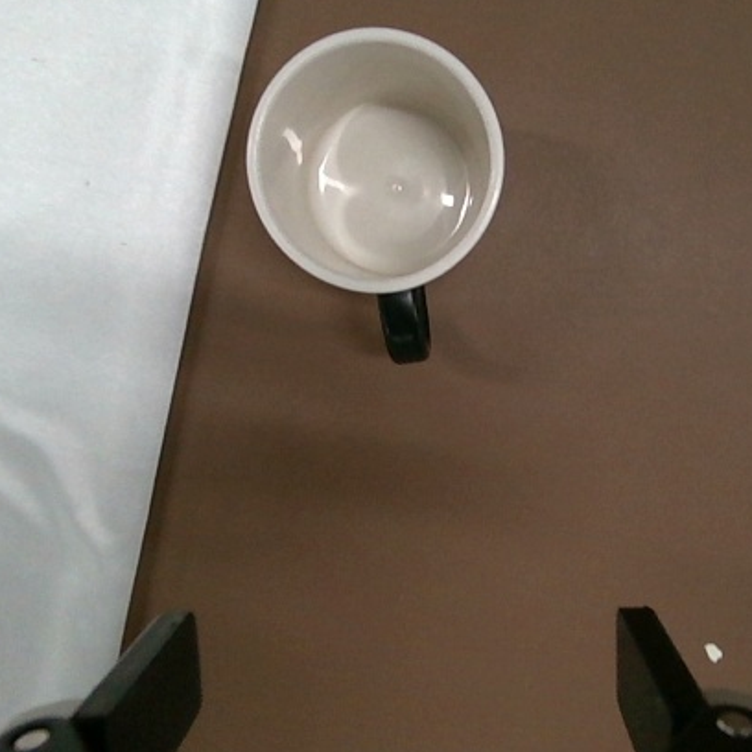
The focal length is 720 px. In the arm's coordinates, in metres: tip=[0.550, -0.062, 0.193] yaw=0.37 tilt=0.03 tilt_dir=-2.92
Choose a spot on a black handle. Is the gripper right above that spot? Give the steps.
Black handle: at (400, 310)
Spot straight below the gripper: (440, 434)
Gap right in the image ≈ -0.013 m
Gap up in the image ≈ 0.065 m
Image right, in the arm's axes = (cos(yaw), sin(yaw)) = (cos(0.37), sin(0.37)) = (0.932, 0.362)
Image up, in the arm's axes = (-sin(yaw), cos(yaw)) = (-0.362, 0.932)
Move = gap right × image right + gap up × image up = -0.013 × (0.932, 0.362) + 0.065 × (-0.362, 0.932) = (-0.036, 0.056) m
Goal = tip + move = (0.550, -0.062) + (-0.036, 0.056) = (0.514, -0.006) m
Length of the move = √((-0.036)² + 0.056²) = 0.067 m
Lined up (within 0.02 m)? 0.067 ≥ 0.02, so no
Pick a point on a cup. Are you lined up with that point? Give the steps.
Cup: at (375, 146)
Spot straight below the gripper: (440, 434)
Gap right in the image ≈ -0.029 m
Gap up in the image ≈ 0.142 m
Image right, in the arm's axes = (cos(yaw), sin(yaw)) = (cos(0.37), sin(0.37)) = (0.932, 0.362)
Image up, in the arm's axes = (-sin(yaw), cos(yaw)) = (-0.362, 0.932)
Move = gap right × image right + gap up × image up = -0.029 × (0.932, 0.362) + 0.142 × (-0.362, 0.932) = (-0.078, 0.122) m
Goal = tip + move = (0.550, -0.062) + (-0.078, 0.122) = (0.472, 0.060) m
Length of the move = √((-0.078)² + 0.122²) = 0.145 m
Lined up (within 0.02 m)? 0.145 ≥ 0.02, so no
